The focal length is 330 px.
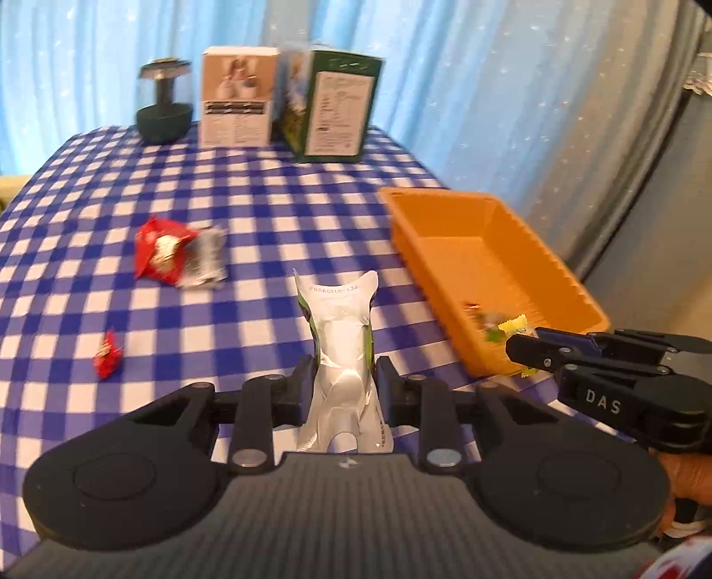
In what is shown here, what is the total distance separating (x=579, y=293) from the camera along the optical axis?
1.111 feet

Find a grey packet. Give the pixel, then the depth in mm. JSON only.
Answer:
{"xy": [205, 258], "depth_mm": 321}

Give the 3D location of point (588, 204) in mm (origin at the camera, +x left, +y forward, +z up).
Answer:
(-882, 949, 282)

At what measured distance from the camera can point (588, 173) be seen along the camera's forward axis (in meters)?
0.91

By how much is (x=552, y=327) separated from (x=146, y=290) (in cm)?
48.3

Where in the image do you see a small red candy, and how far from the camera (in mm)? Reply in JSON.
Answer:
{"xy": [107, 354], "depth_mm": 218}

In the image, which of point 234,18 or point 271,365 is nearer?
point 271,365

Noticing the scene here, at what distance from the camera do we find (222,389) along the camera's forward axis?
249mm

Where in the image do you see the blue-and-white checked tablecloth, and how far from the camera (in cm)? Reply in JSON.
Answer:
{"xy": [267, 214], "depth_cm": 42.7}

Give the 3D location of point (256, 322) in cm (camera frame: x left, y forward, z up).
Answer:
(8.5, 30.5, -3.8)

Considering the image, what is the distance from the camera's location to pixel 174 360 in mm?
256

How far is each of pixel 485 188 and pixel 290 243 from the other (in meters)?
0.81

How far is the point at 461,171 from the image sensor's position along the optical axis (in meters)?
0.95

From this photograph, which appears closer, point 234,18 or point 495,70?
point 234,18

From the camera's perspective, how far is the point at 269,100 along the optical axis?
523 millimetres

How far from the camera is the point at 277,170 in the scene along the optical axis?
517 millimetres

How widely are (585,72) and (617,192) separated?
1.507 ft

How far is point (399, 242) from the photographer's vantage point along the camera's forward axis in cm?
40.8

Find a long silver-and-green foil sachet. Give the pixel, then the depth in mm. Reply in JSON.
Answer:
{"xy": [341, 339], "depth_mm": 154}

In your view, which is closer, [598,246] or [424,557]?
[424,557]

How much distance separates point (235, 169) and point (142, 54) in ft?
1.88

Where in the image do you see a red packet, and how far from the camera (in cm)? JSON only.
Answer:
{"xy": [163, 252], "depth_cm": 30.1}
